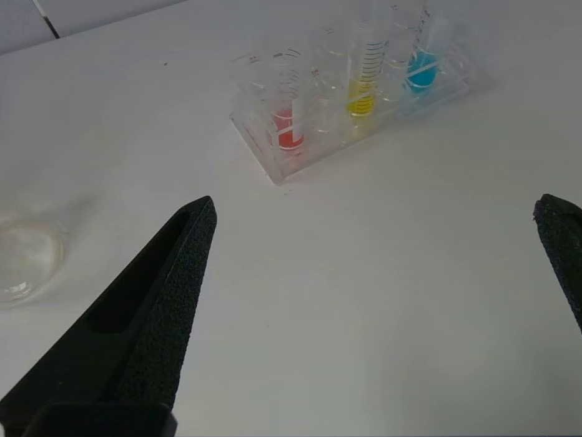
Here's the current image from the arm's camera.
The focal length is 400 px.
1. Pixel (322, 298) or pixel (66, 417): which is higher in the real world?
pixel (66, 417)
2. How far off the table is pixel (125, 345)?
~24 cm
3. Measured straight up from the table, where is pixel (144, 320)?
~24 cm
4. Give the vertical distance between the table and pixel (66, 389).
~25 cm
